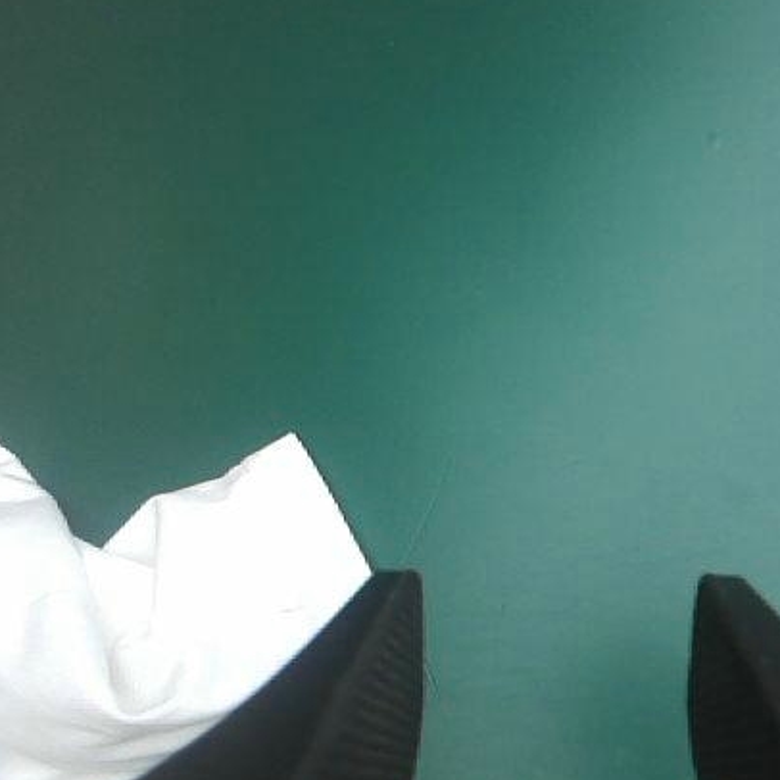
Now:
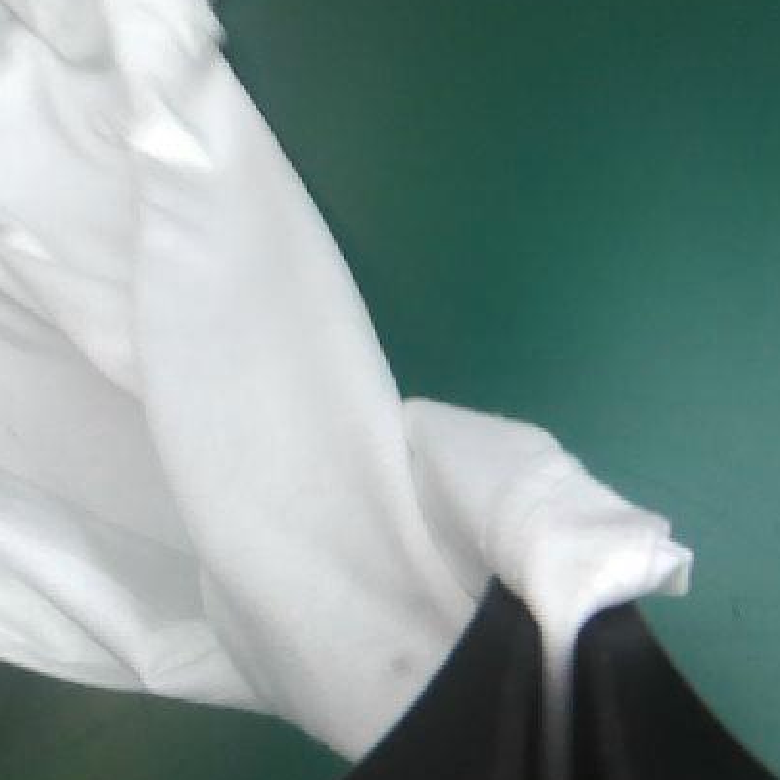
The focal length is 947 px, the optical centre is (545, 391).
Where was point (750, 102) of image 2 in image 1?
[340, 166]
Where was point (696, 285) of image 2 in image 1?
[326, 367]
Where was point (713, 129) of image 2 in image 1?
[310, 202]
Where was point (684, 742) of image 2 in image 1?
on the gripper
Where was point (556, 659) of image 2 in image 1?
moved
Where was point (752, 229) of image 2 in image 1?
[370, 296]
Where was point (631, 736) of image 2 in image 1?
on the gripper
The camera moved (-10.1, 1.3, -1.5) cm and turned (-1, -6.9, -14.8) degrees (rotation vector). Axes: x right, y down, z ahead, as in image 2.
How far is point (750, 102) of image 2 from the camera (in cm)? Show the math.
Match in image 1: (340, 166)
Lens distortion: small
Corrected for the turn = (340, 166) rotated by (1, 6.9, 14.8) degrees = (520, 122)
Parallax in x = 520 − 750 = -230 px
Pixels from centre = 520 − 545 = -25 px
Depth = (focal length × move right − pixels from centre × move ahead) / parallax = (947 × (-10.1) − (-25) × (-1.5)) / (-230) = (-9564.7 − 37.5) / (-230) = -9602.2 / (-230) = 41.7 cm
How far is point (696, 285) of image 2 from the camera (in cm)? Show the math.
Match in image 1: (326, 367)
Lens distortion: small
Corrected for the turn = (326, 367) rotated by (1, 6.9, 14.8) degrees = (457, 312)
Parallax in x = 457 − 696 = -239 px
Pixels from centre = 457 − 545 = -88 px
Depth = (focal length × move right − pixels from centre × move ahead) / parallax = (947 × (-10.1) − (-88) × (-1.5)) / (-239) = (-9564.7 − 132) / (-239) = -9696.7 / (-239) = 40.6 cm
